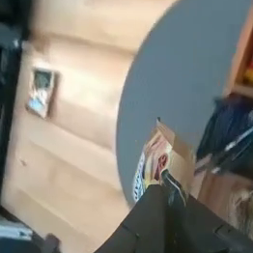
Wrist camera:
(1) Calculate the distance from the spot at (152,78) to the spot at (211,228). [cm] Digits only.
Solution: 33.3
(2) Calculate the distance from the spot at (65,70) to the spot at (209,70). [cm] Digits only.
Solution: 23.6
(3) Calculate the distance from the spot at (23,43) to the spot at (10,61). [cm] Digits only.
Solution: 3.9
